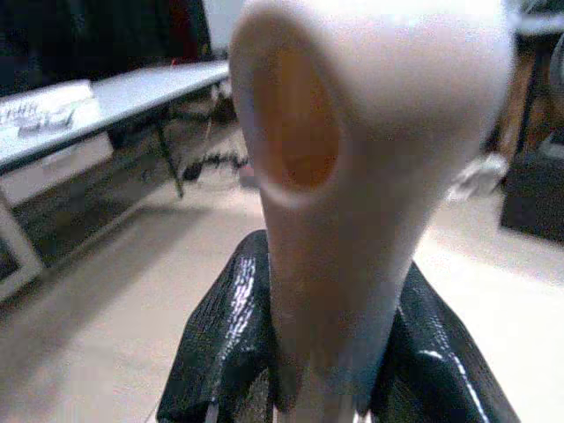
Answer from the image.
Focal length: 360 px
<question>What's the spatial distance between the point at x=264, y=344 and the broom handle located at x=352, y=193? No need to be exact.</question>
<answer>3 centimetres</answer>
<question>What's the spatial distance between the point at x=228, y=314 and the point at x=51, y=407? No need to be exact.</question>
<answer>110 centimetres</answer>
<question>What's the spatial distance between the point at x=376, y=214 and the point at x=379, y=389? No need to be exact.</question>
<answer>3 centimetres</answer>
